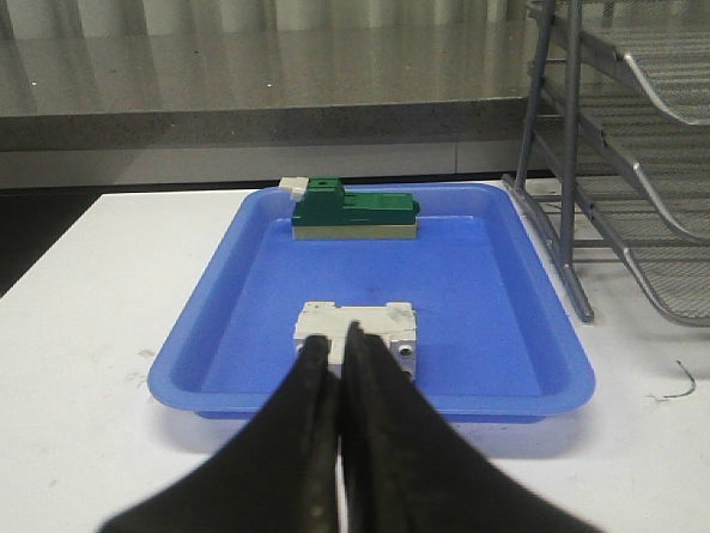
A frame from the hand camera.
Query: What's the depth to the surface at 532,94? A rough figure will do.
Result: 55 cm.
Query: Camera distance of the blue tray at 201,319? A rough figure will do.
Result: I'd estimate 41 cm.
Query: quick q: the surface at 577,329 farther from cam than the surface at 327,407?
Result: Yes.
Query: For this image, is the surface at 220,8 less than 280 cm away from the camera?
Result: Yes.
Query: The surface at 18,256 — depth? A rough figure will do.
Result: The surface at 18,256 sits about 75 cm away.
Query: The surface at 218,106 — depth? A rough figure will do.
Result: The surface at 218,106 sits about 66 cm away.
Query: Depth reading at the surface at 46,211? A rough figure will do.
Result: Maybe 72 cm.
